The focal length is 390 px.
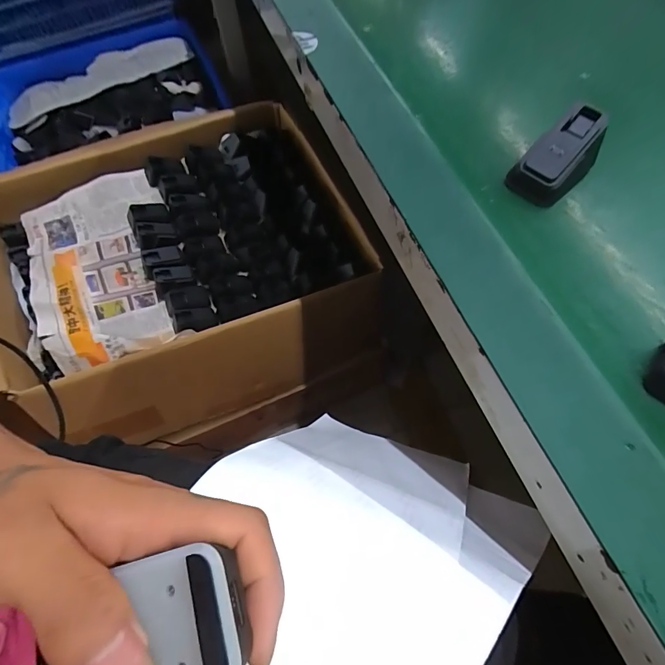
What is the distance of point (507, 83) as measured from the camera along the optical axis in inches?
49.76

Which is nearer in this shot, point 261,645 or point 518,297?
point 261,645

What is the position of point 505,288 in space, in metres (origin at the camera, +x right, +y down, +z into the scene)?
(0.113, -0.029, 0.253)

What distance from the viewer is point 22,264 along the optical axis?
0.683 m

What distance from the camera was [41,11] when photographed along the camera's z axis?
1.099m

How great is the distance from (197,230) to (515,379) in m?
0.592

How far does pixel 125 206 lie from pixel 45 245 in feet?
0.482

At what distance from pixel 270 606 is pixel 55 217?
2.598ft

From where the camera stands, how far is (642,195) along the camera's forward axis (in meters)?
1.096

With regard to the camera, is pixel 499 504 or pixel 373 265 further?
pixel 373 265

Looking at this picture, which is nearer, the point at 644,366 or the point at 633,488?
the point at 633,488

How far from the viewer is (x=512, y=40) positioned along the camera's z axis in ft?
3.649

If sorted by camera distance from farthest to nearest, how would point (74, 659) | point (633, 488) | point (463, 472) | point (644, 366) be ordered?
point (463, 472) > point (644, 366) > point (633, 488) > point (74, 659)

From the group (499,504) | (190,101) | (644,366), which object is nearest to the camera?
(644,366)

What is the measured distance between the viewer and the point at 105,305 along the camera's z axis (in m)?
0.626

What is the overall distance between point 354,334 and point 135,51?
3.705 feet

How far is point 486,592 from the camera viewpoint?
0.733ft

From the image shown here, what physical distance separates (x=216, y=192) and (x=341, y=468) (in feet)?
1.851

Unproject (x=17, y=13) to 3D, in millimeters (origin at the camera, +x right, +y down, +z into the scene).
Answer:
(-920, -929, 1129)

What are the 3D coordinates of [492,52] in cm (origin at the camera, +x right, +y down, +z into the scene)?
(47.2, -82.5, 114.0)

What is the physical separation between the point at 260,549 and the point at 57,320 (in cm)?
61.8

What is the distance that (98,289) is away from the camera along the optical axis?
64.1cm

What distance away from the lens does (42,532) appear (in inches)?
4.84
